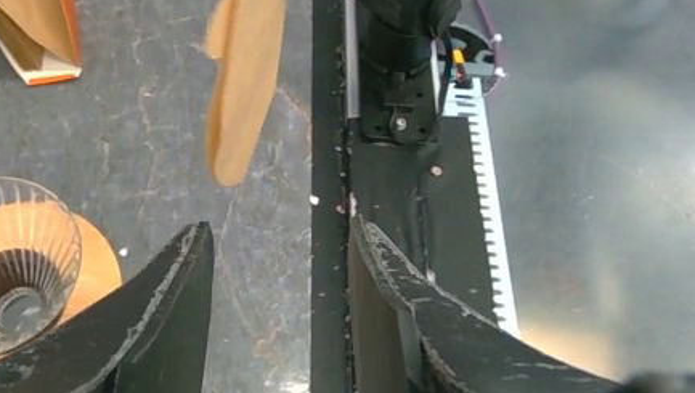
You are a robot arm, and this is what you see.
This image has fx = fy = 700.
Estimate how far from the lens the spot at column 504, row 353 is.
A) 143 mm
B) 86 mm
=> B)
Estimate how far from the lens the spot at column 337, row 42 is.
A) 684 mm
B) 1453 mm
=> A)
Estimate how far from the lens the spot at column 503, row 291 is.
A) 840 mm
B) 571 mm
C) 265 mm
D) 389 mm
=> B)
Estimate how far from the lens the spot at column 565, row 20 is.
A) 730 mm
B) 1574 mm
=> A)
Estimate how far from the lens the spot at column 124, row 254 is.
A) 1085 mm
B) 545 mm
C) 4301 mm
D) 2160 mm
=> B)
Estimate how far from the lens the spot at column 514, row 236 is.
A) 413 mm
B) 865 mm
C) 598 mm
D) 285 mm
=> C)
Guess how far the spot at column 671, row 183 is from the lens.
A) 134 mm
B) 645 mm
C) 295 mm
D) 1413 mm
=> B)
